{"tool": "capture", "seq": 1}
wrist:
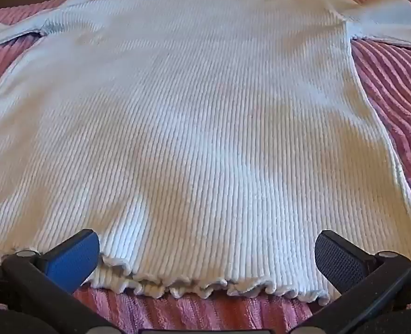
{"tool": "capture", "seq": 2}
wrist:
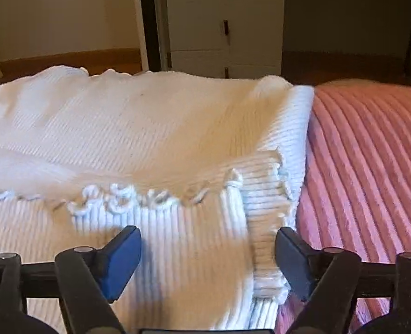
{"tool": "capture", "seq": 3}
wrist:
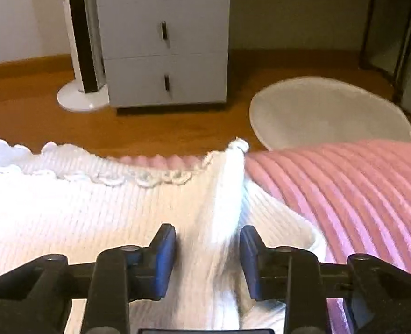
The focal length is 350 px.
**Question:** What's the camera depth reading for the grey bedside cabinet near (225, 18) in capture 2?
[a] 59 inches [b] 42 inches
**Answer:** [b]

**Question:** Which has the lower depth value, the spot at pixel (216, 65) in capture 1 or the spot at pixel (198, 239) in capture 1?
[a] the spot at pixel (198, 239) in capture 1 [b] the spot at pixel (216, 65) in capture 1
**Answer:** [a]

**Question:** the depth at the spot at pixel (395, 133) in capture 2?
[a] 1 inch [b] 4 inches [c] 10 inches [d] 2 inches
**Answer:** [c]

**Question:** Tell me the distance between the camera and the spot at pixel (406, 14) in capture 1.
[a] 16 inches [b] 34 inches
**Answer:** [a]

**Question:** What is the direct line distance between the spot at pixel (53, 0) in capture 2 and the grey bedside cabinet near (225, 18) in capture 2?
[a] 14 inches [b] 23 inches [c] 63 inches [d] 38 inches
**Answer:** [d]

